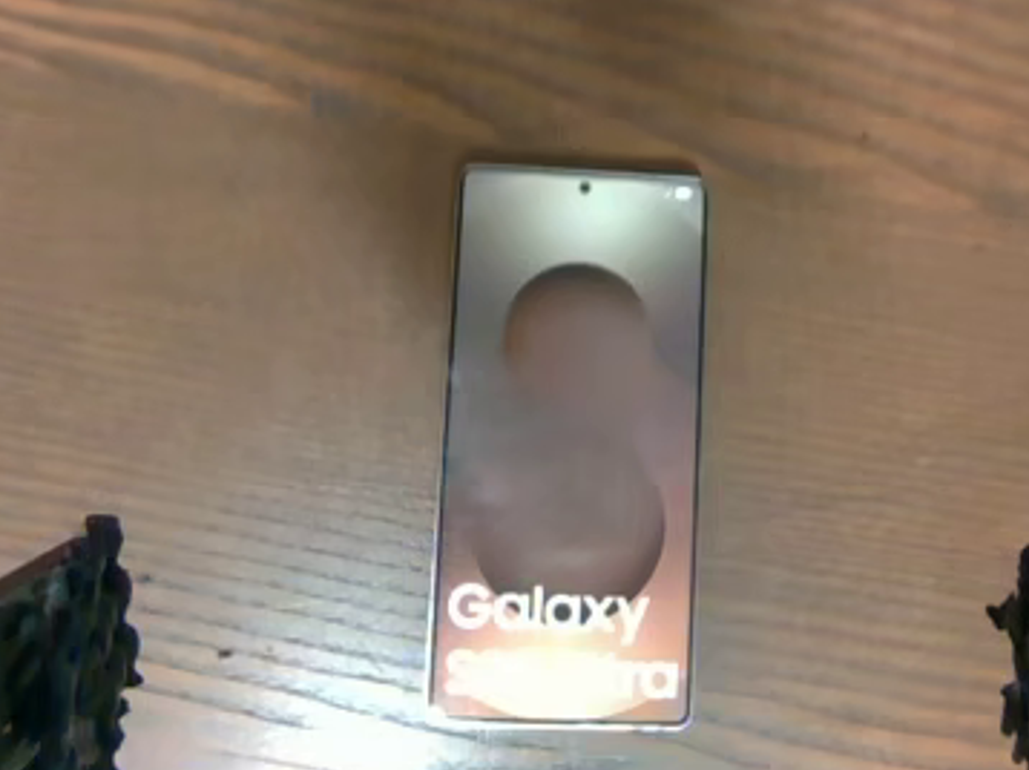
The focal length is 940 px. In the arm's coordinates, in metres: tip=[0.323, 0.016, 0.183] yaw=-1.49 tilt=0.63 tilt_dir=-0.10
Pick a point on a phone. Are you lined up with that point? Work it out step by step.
Phone: pixel (573, 441)
Going straight down, the gripper lands at: (508, 482)
Offset right in the picture ≈ 0.019 m
Offset up in the picture ≈ 0.013 m
Picture right, in the arm's axes = (cos(yaw), sin(yaw)) = (cos(-1.49), sin(-1.49)) = (0.081, -0.997)
Picture up, in the arm's axes = (-sin(yaw), cos(yaw)) = (0.997, 0.081)
Move = offset right × picture right + offset up × picture up = 0.019 × (0.081, -0.997) + 0.013 × (0.997, 0.081) = (0.014, -0.018) m
Goal = tip + move = (0.323, 0.016) + (0.014, -0.018) = (0.337, -0.002) m
Distance to move = √(0.014² + (-0.018)²) = 0.023 m
Lined up (within 0.02 m)? 0.023 ≥ 0.02, so no
